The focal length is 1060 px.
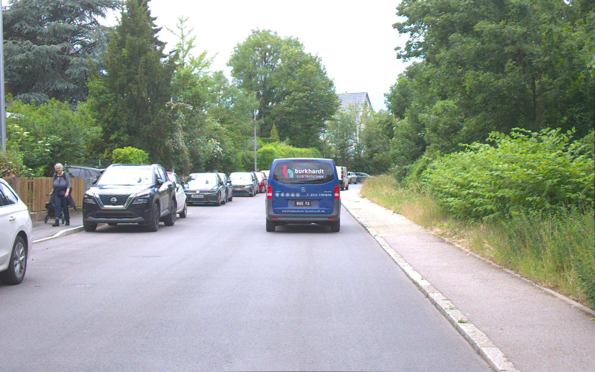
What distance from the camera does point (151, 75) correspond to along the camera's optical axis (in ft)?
159

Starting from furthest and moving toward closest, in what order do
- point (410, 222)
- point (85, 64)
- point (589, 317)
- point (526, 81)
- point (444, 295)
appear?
point (85, 64)
point (526, 81)
point (410, 222)
point (444, 295)
point (589, 317)

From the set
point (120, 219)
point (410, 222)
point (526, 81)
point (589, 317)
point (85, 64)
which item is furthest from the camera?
point (85, 64)

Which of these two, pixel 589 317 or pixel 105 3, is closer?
pixel 589 317

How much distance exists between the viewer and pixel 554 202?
15.5 meters

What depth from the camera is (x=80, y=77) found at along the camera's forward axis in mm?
60612

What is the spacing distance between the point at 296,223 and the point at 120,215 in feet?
14.0

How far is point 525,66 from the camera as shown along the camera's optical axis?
1324 inches

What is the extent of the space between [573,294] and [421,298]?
1.87 meters

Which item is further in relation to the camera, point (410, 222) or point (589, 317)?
point (410, 222)

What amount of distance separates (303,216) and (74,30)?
38.0 meters

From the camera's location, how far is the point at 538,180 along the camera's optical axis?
15.6 metres

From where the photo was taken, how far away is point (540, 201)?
1522cm

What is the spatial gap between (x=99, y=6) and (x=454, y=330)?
5519 cm

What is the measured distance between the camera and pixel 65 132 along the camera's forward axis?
102 ft

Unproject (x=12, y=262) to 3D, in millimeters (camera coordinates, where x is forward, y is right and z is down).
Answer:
(13369, -3567, 1001)

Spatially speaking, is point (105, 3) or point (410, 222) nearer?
point (410, 222)

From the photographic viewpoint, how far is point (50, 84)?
60.8 metres

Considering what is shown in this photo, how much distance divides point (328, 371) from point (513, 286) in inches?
226

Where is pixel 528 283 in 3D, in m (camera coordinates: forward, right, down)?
(13.84, 3.04, 1.31)

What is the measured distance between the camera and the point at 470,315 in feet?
36.2

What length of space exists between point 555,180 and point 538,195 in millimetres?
930

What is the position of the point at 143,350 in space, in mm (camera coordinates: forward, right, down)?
(9153, -1311, 1440)
